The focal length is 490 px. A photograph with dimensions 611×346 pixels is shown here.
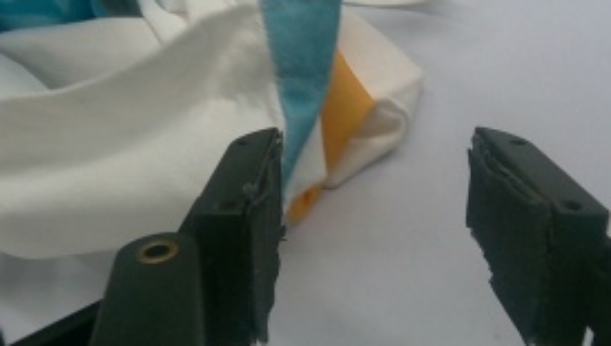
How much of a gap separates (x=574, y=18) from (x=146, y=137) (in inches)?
8.74

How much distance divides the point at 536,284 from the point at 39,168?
156mm

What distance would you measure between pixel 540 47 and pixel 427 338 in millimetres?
159

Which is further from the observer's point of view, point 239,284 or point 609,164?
point 609,164

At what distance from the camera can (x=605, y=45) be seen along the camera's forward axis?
0.745 ft

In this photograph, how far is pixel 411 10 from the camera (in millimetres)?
268

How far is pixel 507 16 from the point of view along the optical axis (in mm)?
252

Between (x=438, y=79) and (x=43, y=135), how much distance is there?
16.7 cm

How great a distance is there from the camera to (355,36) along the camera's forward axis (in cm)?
20.9

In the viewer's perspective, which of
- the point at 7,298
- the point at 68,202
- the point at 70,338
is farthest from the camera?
the point at 7,298

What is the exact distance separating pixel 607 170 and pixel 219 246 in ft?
0.565

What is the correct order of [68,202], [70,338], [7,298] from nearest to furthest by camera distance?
1. [70,338]
2. [68,202]
3. [7,298]

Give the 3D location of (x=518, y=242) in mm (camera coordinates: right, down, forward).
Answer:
(36, 12, 80)

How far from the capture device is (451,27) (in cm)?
25.3

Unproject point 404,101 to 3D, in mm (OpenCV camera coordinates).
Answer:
(41, -29, 194)

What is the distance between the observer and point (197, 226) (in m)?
0.075

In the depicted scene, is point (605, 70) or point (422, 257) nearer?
point (422, 257)

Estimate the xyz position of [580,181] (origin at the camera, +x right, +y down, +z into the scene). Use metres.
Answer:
(0.107, 0.004, 0.182)

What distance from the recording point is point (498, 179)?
86 millimetres

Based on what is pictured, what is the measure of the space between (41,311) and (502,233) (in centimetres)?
17.1

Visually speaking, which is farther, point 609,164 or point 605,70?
point 605,70

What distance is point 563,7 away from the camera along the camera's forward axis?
25.1 centimetres

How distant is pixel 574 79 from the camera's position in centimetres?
21.7
